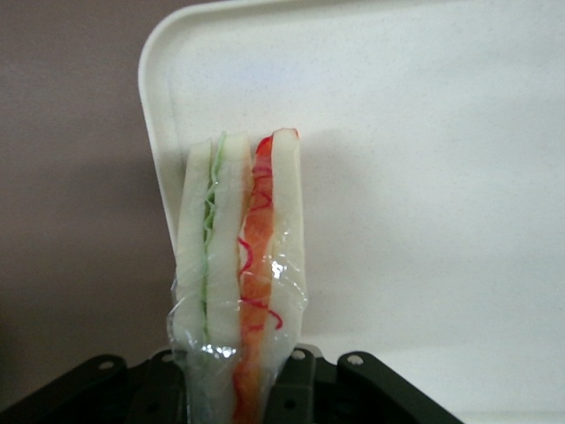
Q1. Who is nearer to the camera, the wrapped sandwich at column 240, row 265 or the spot at pixel column 89, row 26? Answer in a sentence.
A1. The wrapped sandwich at column 240, row 265 is closer to the camera.

Q2. Depth reading at the spot at pixel column 131, row 34? Answer in a sentence.
A2. The depth is 0.175 metres.

Q3. What's the distance to the spot at pixel column 127, row 161 from the camera position? Tell me briefly.
A3. About 0.196 metres.

Q4. Which has the larger depth value, the spot at pixel column 467, row 375 or the tray at column 424, row 132? Answer in a sentence.
A4. The spot at pixel column 467, row 375 is the farther one.

